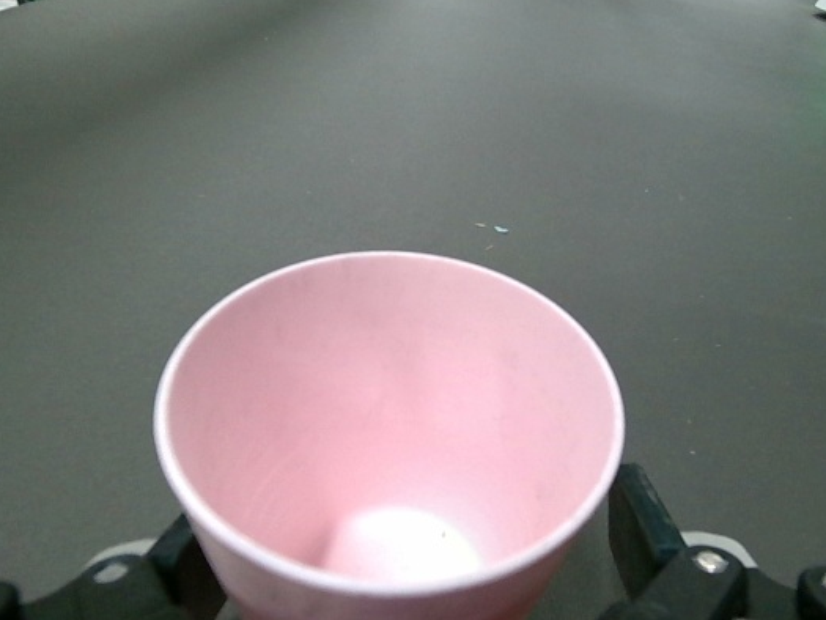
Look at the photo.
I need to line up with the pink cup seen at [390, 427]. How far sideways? 1.0cm to the left
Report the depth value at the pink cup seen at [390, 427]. 15.3cm
